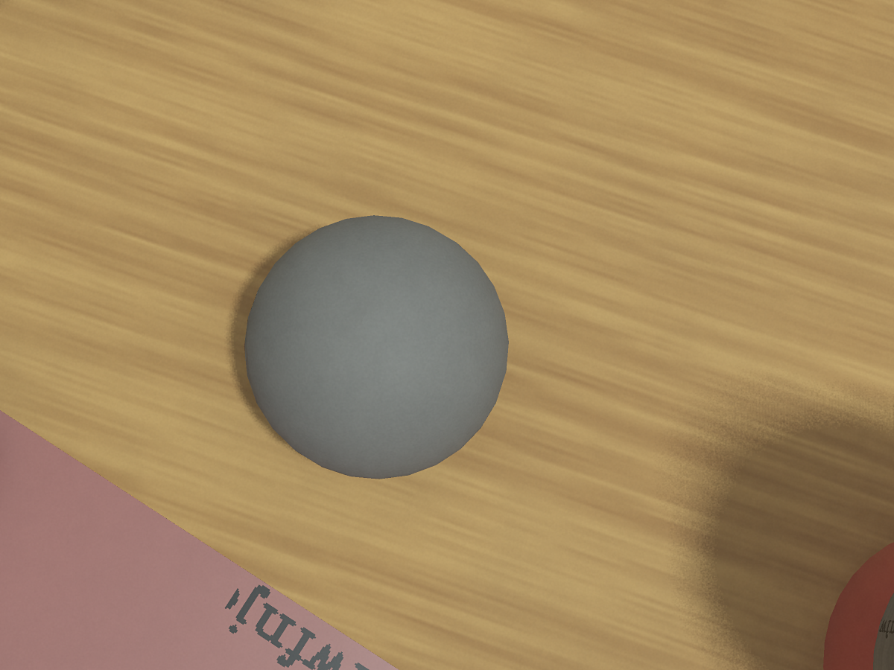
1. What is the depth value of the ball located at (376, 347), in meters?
The picture puts the ball located at (376, 347) at a depth of 0.29 m.
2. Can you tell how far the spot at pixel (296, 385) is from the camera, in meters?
The distance between the lens and the spot at pixel (296, 385) is 0.29 m.
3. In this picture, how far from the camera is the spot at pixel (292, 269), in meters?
By my estimate, the spot at pixel (292, 269) is 0.30 m from the camera.
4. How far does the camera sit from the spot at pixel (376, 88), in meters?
Along the camera's viewing axis, the spot at pixel (376, 88) is 0.37 m out.
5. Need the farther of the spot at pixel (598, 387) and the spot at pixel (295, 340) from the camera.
Of the two, the spot at pixel (598, 387) and the spot at pixel (295, 340), the farther is the spot at pixel (598, 387).
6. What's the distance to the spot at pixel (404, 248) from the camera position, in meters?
Relative to the camera, the spot at pixel (404, 248) sits at a depth of 0.30 m.
